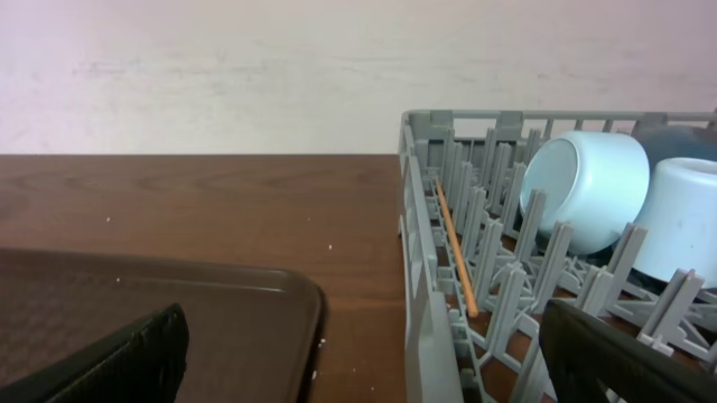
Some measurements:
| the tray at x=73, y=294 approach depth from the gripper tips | 0.20 m |
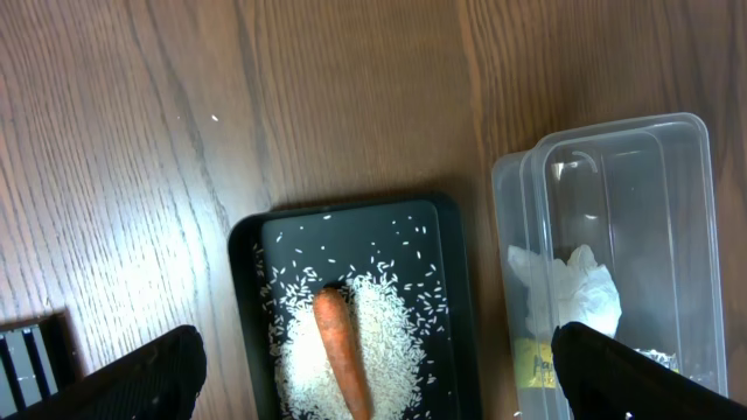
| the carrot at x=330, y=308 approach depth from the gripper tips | 0.18 m |
